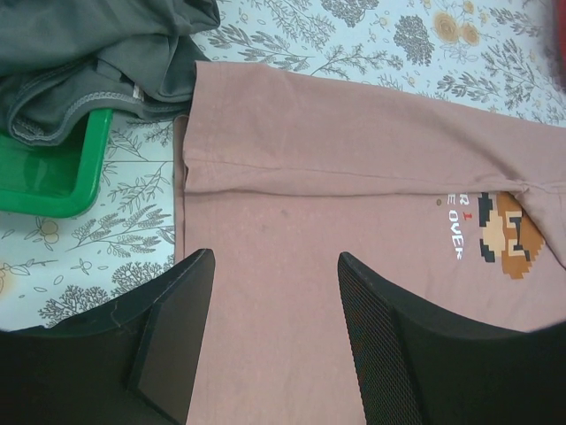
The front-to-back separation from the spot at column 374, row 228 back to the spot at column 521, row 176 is 8.8 centimetres.
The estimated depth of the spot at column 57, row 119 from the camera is 21.9 centimetres.
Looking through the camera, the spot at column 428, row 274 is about 35.7 centimetres away.
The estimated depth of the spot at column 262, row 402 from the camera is 28.3 centimetres.
